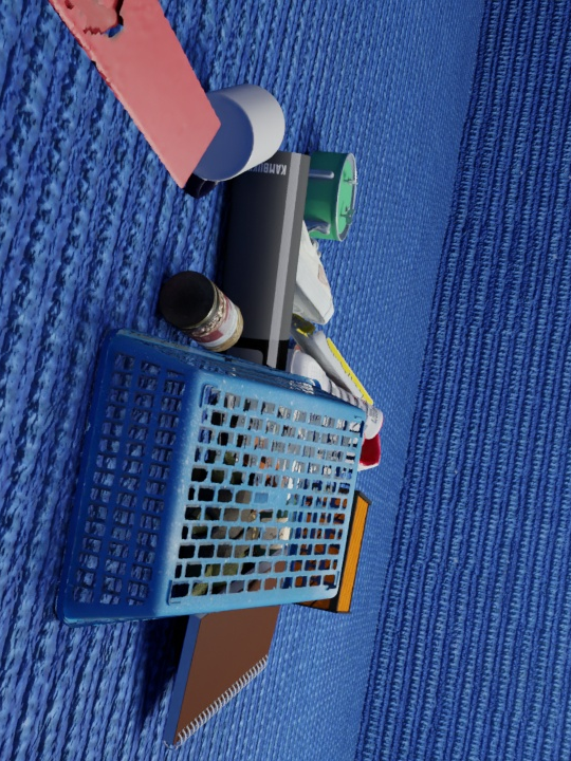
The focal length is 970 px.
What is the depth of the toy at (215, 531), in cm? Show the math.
Opposite edges: (235, 450), (214, 595)
Actual size parallel to the image plane ≈ 16.1 cm
Size in pixels = √((235 − 214)² + (595 − 450)²) = 147 px
Depth = focal length × actual size / size in pixels = 970 × 16.1 / 147 = 106.2 cm
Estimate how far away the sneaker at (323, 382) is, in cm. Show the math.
Opposite edges: (295, 346), (378, 465)
Actual size parallel to the image plane ≈ 18.5 cm
Size in pixels = √((378 − 295)² + (465 − 346)²) = 145 px
Depth = focal length × actual size / size in pixels = 970 × 18.5 / 145 = 123.8 cm
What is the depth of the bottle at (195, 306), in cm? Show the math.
Opposite edges: (163, 283), (240, 336)
Actual size parallel to the image plane ≈ 9.3 cm
Size in pixels = √((240 − 163)² + (336 − 283)²) = 93 px
Depth = focal length × actual size / size in pixels = 970 × 9.3 / 93 = 97.0 cm
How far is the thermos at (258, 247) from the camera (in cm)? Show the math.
Opposite edges: (287, 151), (262, 364)
Actual size parallel to the image plane ≈ 23.8 cm
Size in pixels = √((287 − 262)² + (364 − 151)²) = 214 px
Depth = focal length × actual size / size in pixels = 970 × 23.8 / 214 = 107.9 cm
